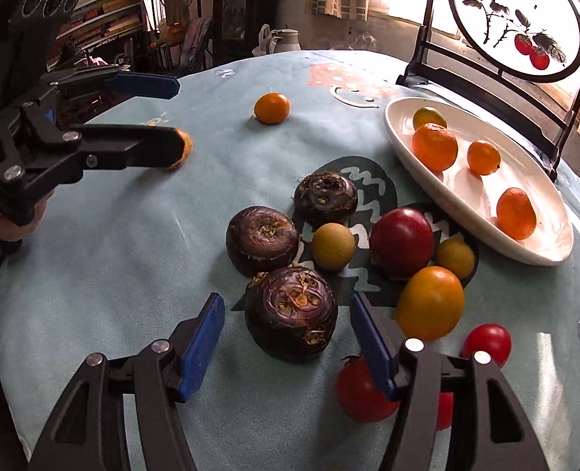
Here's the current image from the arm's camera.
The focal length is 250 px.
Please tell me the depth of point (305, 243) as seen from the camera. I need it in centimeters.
Around 15.5 centimeters

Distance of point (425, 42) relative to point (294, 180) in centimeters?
Around 45.4 centimeters

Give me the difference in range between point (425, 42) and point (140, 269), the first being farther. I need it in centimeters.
Around 18.9 centimeters

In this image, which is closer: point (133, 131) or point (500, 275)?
Point (133, 131)

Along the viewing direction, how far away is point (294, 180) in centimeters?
Around 19.2 centimeters

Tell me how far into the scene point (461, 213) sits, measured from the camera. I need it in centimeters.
Around 13.5 centimeters

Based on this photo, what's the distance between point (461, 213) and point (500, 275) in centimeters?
Around 6.3 centimeters

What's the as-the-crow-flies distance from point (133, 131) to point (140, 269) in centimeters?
Around 9.3 centimeters

